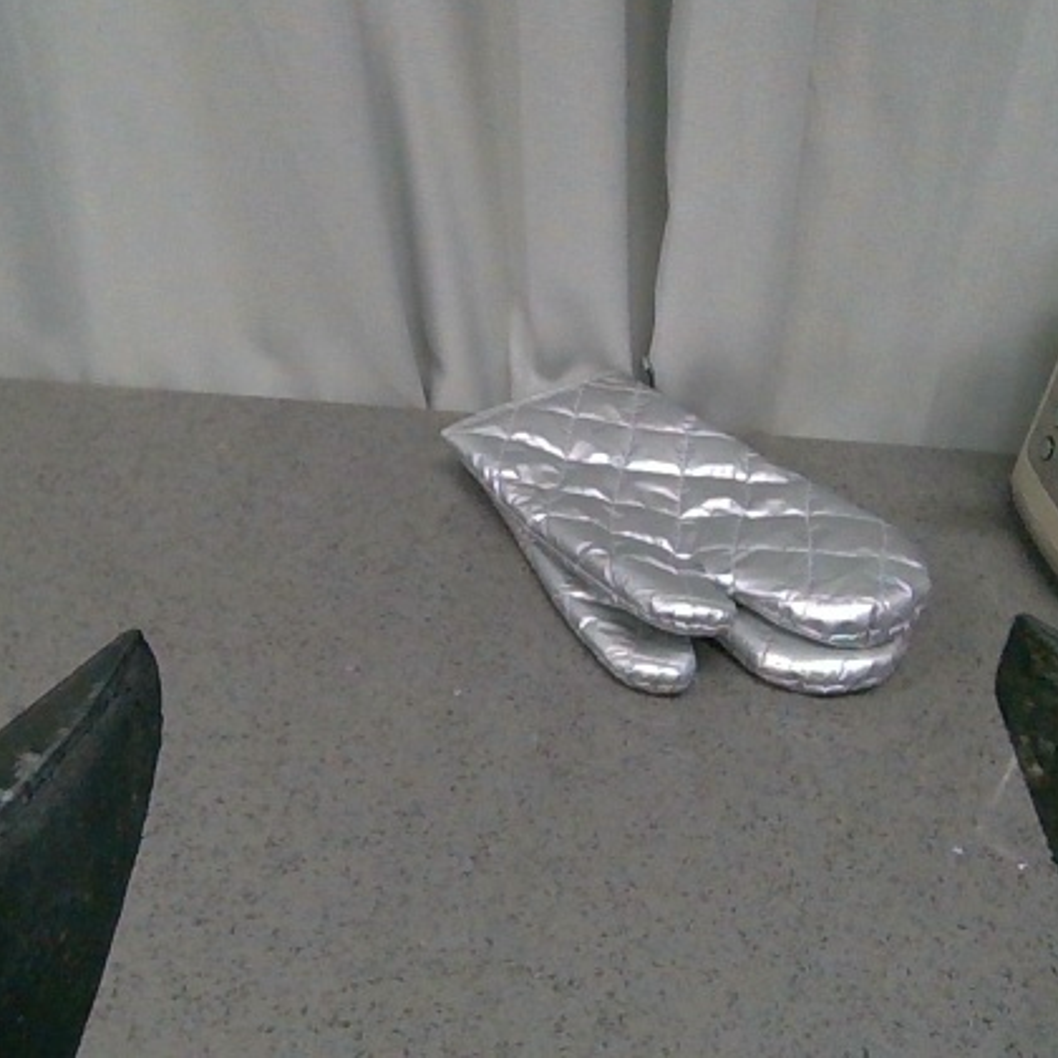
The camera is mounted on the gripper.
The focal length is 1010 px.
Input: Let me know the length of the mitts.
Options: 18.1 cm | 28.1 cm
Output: 28.1 cm
